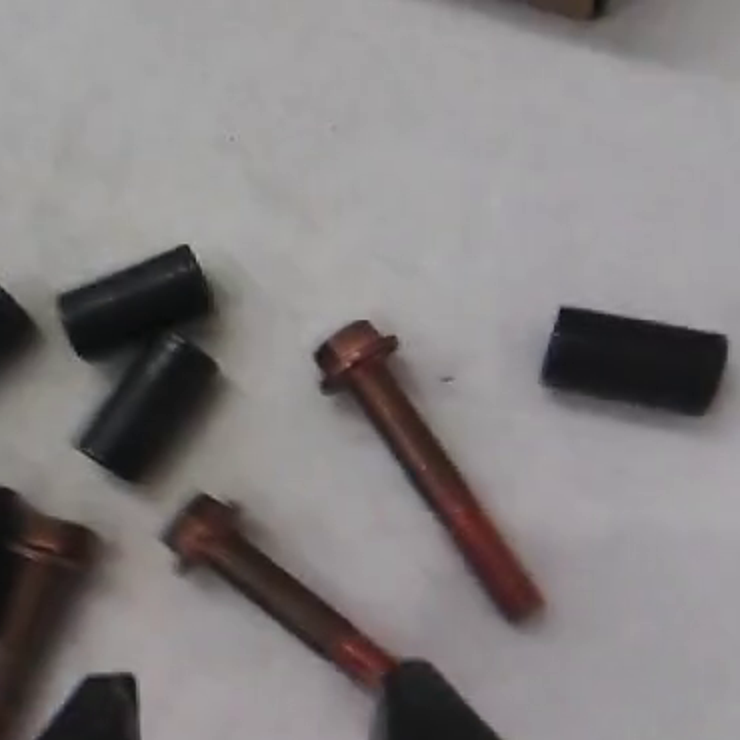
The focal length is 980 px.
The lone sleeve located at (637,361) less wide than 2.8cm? yes
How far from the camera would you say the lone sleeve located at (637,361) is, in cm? 19.3cm
